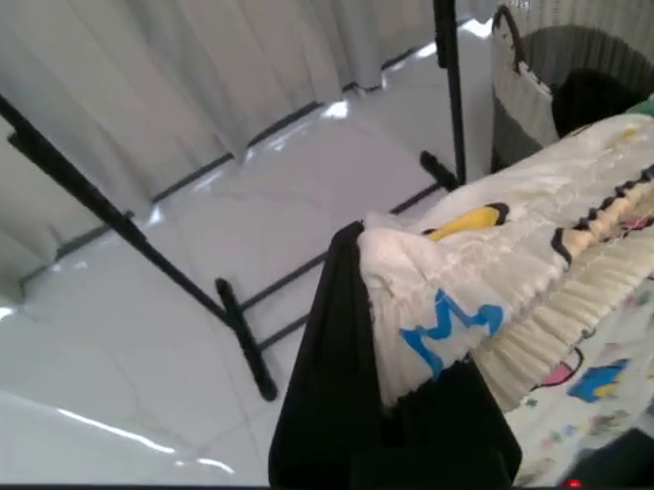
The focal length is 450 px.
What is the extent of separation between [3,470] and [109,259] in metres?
0.672

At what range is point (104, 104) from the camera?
134.1 centimetres

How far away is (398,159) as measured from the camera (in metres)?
1.403

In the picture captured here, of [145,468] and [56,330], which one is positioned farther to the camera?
[56,330]

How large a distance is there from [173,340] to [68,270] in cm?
58.5

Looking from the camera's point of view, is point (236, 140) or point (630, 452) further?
point (236, 140)

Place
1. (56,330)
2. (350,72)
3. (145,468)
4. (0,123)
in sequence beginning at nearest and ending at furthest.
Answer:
(145,468)
(0,123)
(56,330)
(350,72)

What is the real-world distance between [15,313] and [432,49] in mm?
1769

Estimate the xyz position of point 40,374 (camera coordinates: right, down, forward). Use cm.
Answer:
(-86.9, 39.5, 131.9)

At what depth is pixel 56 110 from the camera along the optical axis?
1.269 meters

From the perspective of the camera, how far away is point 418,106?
151.6 centimetres

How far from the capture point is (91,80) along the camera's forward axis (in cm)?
127.7

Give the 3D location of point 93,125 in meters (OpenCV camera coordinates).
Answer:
(-0.727, -0.371, 1.363)

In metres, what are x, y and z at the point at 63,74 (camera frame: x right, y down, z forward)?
(-0.743, -0.483, 1.232)

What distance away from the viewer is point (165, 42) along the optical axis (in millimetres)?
1281

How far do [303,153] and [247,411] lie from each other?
2.876 ft

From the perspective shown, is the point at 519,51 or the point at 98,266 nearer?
the point at 519,51

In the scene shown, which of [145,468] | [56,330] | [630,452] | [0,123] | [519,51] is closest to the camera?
[630,452]

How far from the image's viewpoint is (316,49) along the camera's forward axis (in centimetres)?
147.5

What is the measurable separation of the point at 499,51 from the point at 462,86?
26.54 inches

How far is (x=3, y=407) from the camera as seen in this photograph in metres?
1.287

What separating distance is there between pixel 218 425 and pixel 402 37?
1.422 meters

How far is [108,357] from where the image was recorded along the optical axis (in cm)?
128.9
